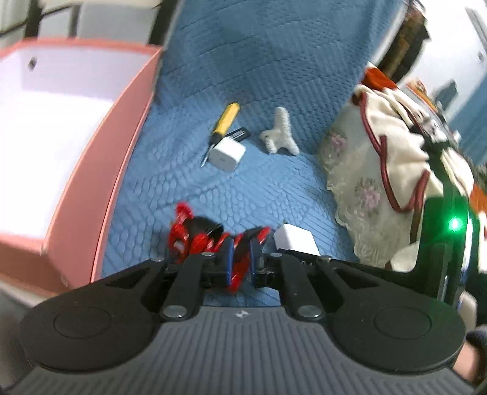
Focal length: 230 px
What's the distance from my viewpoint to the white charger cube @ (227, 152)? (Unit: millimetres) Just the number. 355
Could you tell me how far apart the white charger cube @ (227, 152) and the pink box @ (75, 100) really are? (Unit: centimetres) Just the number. 30.4
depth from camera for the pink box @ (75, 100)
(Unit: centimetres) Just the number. 31.2
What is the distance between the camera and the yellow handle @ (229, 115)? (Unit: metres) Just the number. 0.406
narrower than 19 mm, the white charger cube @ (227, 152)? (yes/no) No.
